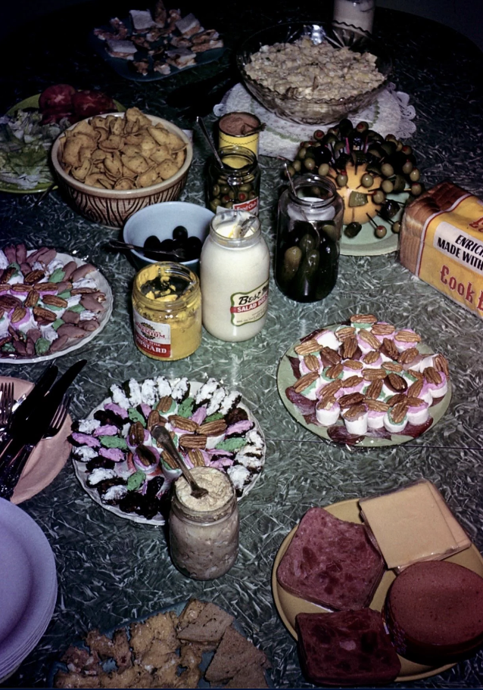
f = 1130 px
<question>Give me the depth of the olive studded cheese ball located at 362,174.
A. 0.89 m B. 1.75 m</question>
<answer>B.</answer>
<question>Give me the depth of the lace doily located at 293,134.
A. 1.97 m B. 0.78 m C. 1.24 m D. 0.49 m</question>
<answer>A.</answer>
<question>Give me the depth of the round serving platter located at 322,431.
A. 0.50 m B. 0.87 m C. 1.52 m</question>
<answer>C.</answer>
